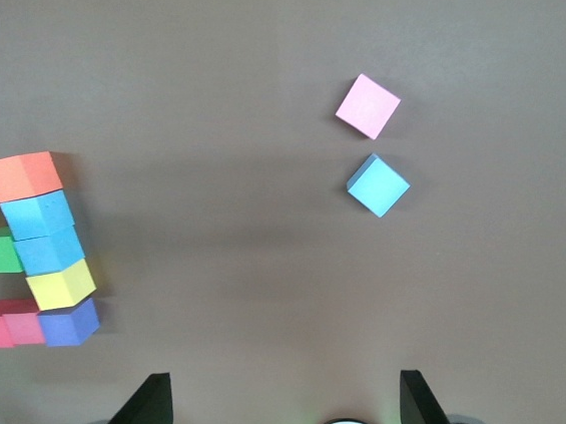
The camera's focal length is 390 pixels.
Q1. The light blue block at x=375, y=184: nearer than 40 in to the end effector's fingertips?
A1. Yes

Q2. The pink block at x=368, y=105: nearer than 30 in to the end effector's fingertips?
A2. Yes

